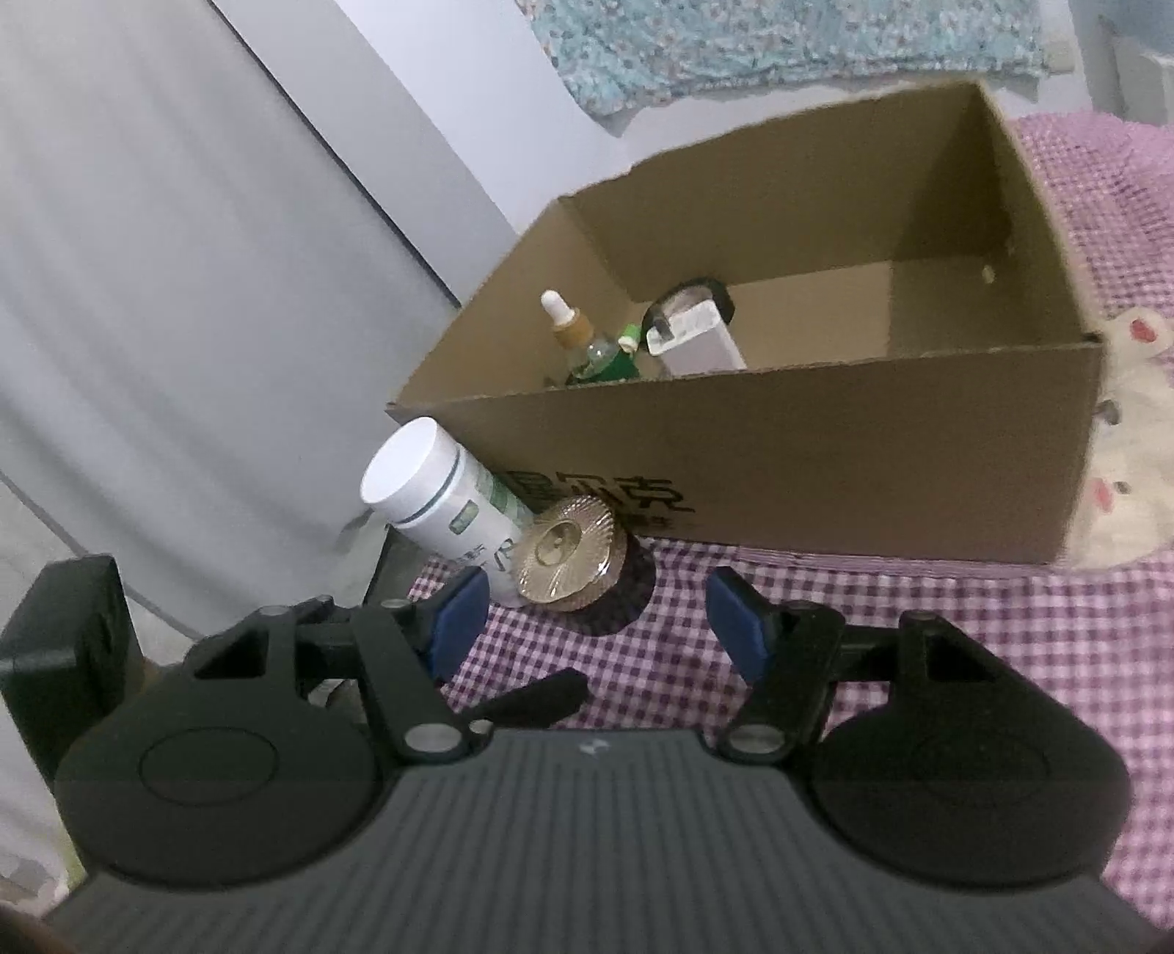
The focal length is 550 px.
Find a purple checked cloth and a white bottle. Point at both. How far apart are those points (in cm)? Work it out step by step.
Purple checked cloth: pixel (682, 680), depth ≈ 23.2 cm
White bottle: pixel (434, 492), depth ≈ 23.8 cm
Offset in the image plane ≈ 14.0 cm
Depth offset = 23.8 - 23.2 = 0.6 cm
Straight-line distance = √(offset in the image plane² + depth offset²) = √(14.0² + 0.6²) = 14.0 cm
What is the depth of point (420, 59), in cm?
86.0
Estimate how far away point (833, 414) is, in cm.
14.9
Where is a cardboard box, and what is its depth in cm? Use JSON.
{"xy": [910, 409], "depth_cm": 13.3}
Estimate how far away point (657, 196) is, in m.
0.339
